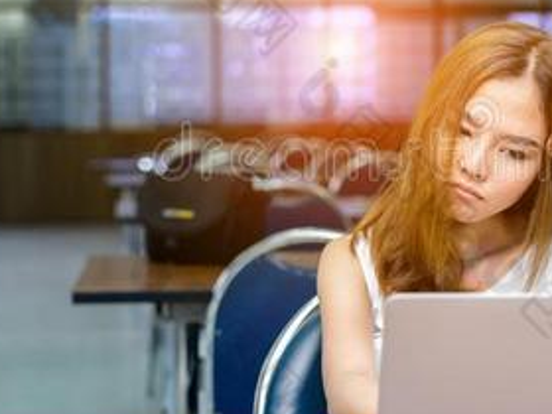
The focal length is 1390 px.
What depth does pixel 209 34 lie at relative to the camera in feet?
41.0

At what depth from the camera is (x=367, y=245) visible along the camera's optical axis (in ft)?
5.30

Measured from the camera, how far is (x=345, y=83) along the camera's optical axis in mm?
12480

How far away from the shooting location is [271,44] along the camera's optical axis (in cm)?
1254

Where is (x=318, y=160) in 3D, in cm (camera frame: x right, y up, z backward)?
(34, 38, -1131)

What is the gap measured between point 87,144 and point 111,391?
295 inches

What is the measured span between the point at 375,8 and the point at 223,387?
9842mm

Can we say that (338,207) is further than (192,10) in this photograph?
No

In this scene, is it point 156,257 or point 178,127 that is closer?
point 156,257

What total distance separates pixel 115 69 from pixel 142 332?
20.6 ft

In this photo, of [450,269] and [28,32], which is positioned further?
[28,32]

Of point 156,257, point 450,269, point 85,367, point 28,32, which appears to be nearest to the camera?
point 450,269

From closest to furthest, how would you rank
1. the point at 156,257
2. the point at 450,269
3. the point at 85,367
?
the point at 450,269 → the point at 156,257 → the point at 85,367

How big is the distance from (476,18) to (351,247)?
10.8 m

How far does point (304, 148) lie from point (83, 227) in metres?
2.04

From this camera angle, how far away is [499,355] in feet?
3.64

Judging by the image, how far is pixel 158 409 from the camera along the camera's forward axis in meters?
4.89

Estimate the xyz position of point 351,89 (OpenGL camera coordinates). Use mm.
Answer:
(682, 1057, -12487)

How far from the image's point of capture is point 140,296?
314 centimetres

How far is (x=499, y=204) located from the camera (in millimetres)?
1551

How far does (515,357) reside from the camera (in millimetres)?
1109

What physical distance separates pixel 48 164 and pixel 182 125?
1288 mm

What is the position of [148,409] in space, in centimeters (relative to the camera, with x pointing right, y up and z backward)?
(-44, -70, -490)
